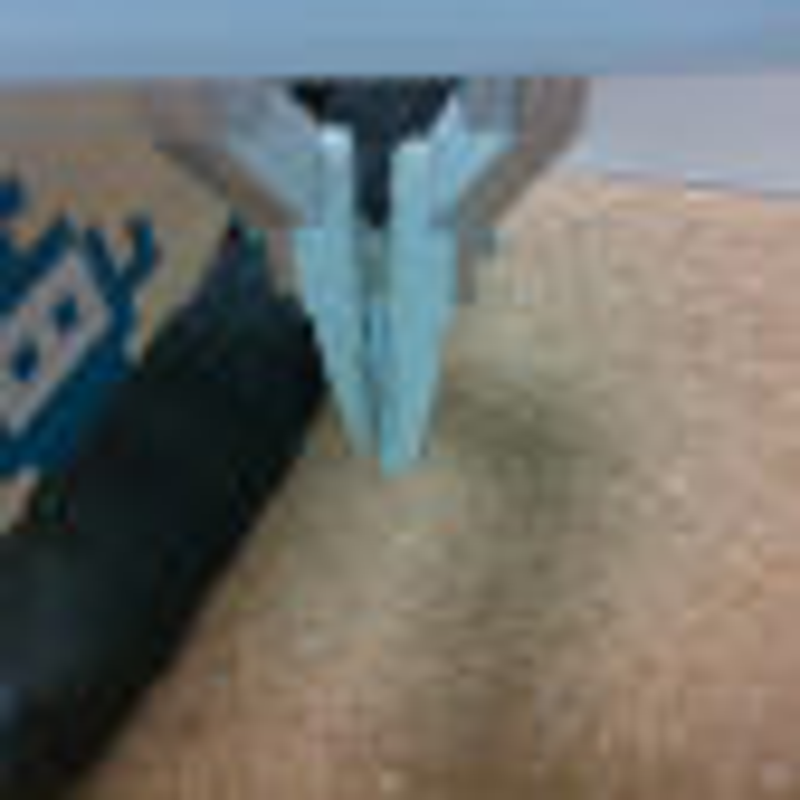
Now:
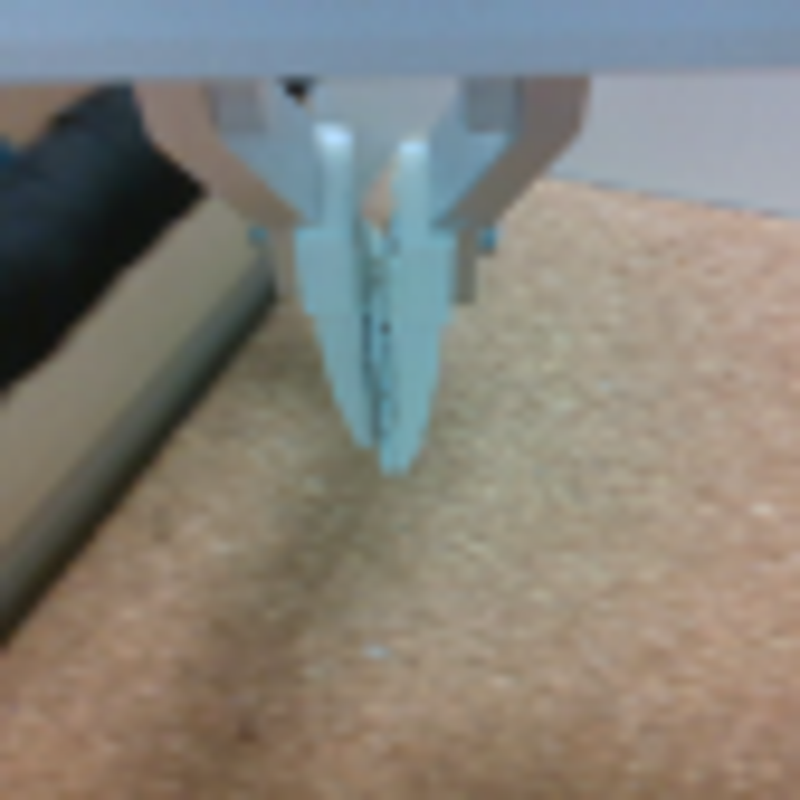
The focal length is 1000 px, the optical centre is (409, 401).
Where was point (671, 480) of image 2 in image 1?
[597, 460]
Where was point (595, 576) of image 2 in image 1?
[520, 558]
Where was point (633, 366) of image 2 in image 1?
[565, 347]
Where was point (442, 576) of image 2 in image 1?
[376, 566]
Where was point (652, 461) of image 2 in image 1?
[579, 442]
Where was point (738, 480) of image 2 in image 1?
[660, 456]
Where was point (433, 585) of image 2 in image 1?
[367, 575]
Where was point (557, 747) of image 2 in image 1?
[477, 725]
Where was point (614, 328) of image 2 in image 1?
[549, 309]
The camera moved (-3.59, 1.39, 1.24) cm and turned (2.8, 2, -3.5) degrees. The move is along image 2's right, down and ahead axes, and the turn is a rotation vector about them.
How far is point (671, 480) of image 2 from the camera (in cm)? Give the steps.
Match in image 1: (597, 460)
Lens distortion: small
Corrected for the turn = (597, 460) rotated by (-2.8, -2, 3.5) degrees = (556, 519)
Parallax in x = 556 - 671 = -115 px
Pixels from centre = 556 - 409 = 147 px
Depth = (focal length × move right - pixels from centre × move ahead) / parallax = (1000 × (-3.59) - 147 × 1.24) / (-115) = (-3590 - 182.28) / (-115) = -3772.28 / (-115) = 32.8 cm
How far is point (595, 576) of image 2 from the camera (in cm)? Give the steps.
Match in image 1: (520, 558)
Lens distortion: small
Corrected for the turn = (520, 558) rotated by (-2.8, -2, 3.5) degrees = (474, 613)
Parallax in x = 474 - 595 = -121 px
Pixels from centre = 474 - 409 = 65 px
Depth = (focal length × move right - pixels from centre × move ahead) / parallax = (1000 × (-3.59) - 65 × 1.24) / (-121) = (-3590 - 80.6) / (-121) = -3670.6 / (-121) = 30.3 cm
